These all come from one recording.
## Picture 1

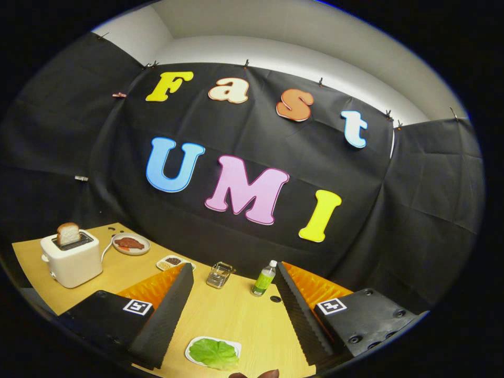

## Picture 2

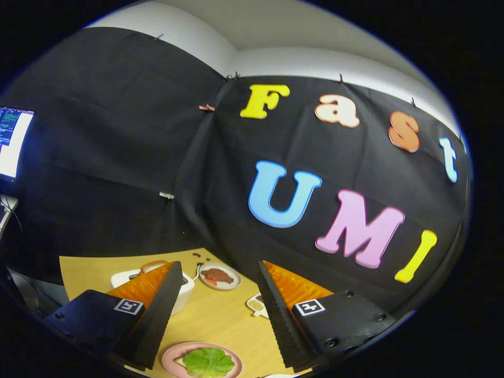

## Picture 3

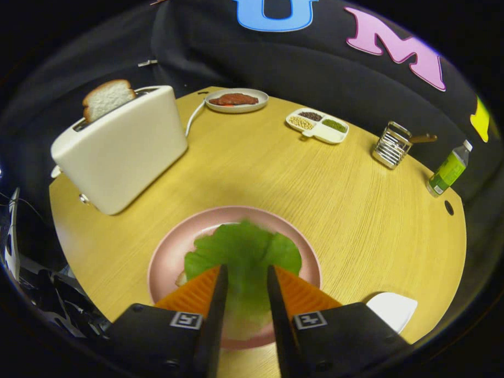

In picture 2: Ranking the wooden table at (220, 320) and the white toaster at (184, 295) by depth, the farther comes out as the wooden table.
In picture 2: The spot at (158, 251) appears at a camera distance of 39 inches.
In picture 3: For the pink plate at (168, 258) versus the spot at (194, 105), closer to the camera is the pink plate at (168, 258).
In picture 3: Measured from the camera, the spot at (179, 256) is 8 inches away.
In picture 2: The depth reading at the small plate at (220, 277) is 25 inches.
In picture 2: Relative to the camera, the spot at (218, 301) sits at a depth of 19 inches.
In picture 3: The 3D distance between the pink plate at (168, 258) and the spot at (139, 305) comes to 6 inches.
